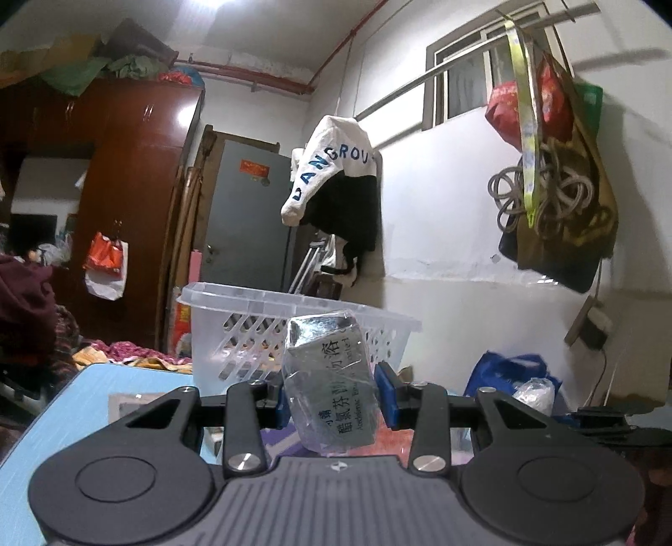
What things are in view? A white plastic basket, a small plastic-wrapped packet, a light blue table, hanging bags, a hanging hoodie, a wooden wardrobe, a grey door and a black gripper are in view.
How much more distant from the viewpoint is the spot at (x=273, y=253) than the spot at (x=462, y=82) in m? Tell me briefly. It's 1.69 m deeper.
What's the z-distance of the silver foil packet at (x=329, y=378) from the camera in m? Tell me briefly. 0.12 m, roughly.
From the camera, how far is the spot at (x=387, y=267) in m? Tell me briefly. Around 1.43 m.
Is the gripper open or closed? Open, around a wrapped packet
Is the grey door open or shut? The grey door looks shut.
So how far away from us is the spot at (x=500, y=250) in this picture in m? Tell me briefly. I'd say 0.66 m.
